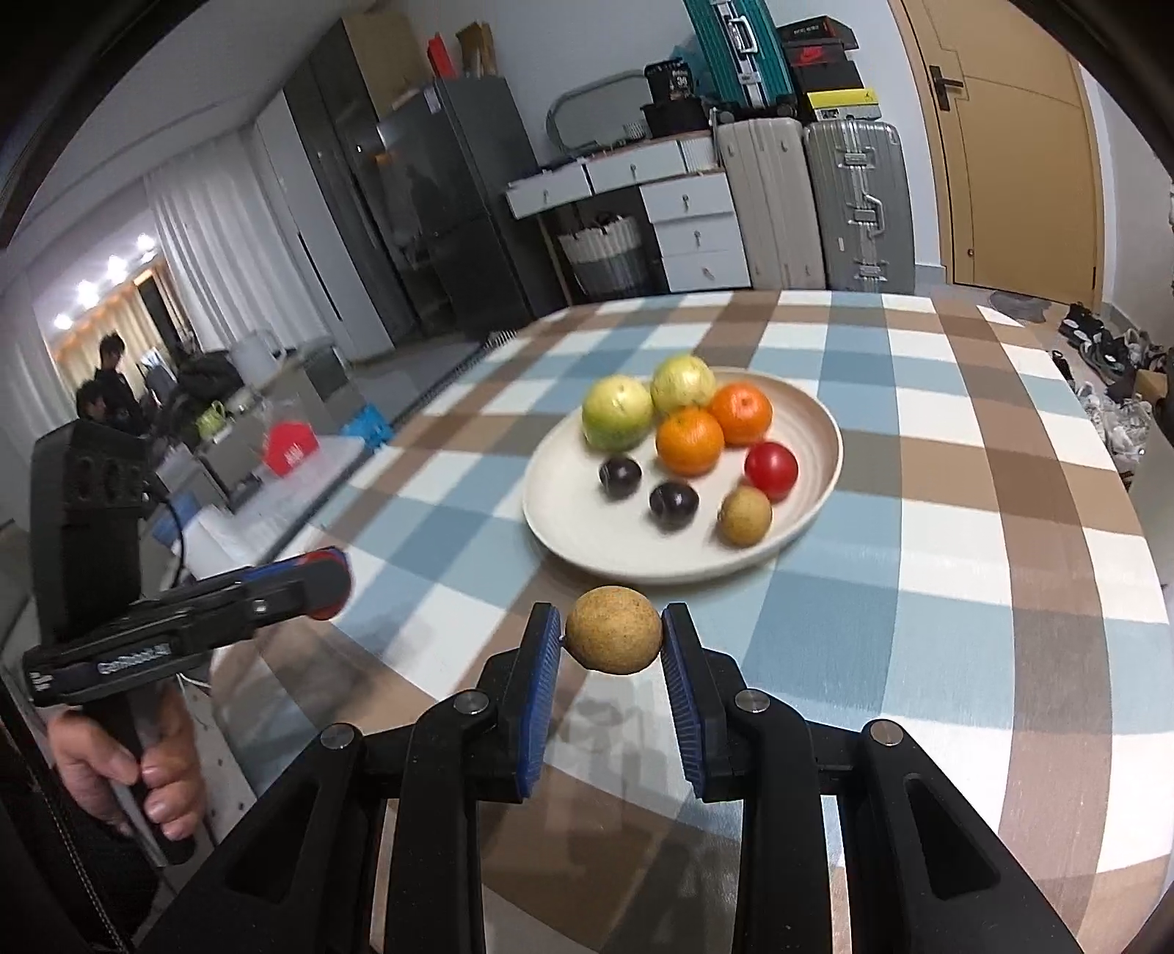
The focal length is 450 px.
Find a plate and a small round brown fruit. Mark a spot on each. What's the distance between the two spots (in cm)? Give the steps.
Plate: at (566, 507), depth ≈ 31.2 cm
Small round brown fruit: at (613, 630), depth ≈ 12.2 cm
Offset in the image plane ≈ 4.6 cm
Depth offset = 31.2 - 12.2 = 19.0 cm
Total distance = √(offset in the image plane² + depth offset²) = √(4.6² + 19.0²) = 19.5 cm
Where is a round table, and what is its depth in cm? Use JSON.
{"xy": [954, 529], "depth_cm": 21.0}
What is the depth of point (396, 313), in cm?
330.4
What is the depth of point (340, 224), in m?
2.795
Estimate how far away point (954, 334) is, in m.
0.362
